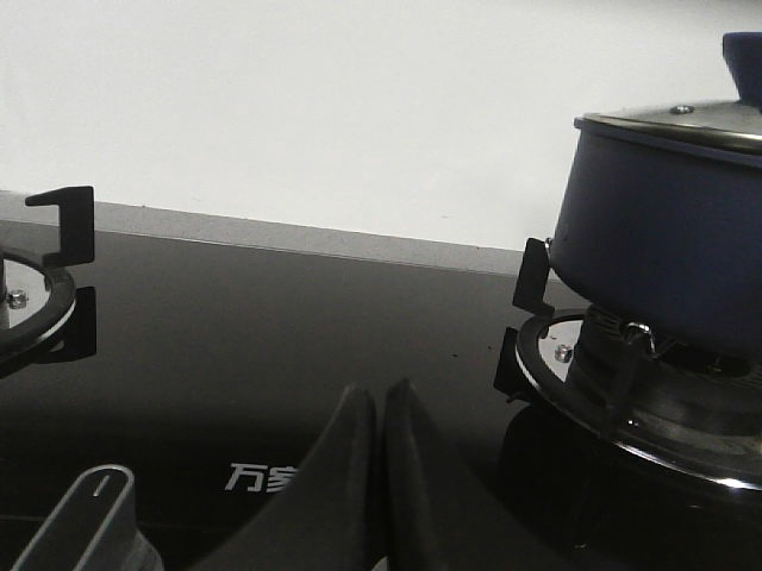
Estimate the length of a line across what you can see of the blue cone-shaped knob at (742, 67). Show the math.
Actual size ≈ 3.2 cm
Edges: (742, 32), (742, 101)
Apparent size = 101 - 32 = 69 px
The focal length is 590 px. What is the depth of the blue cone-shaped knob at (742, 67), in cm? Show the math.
Distance = focal length * actual size / apparent size = 590 * 3.2 / 69 = 27.4 cm
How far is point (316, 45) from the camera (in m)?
0.514
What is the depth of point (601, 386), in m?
0.311
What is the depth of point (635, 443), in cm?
28.5
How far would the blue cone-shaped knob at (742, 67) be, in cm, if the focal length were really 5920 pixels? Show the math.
Distance = focal length * actual size / apparent size = 5920 * 3.2 / 69 = 274.6 cm
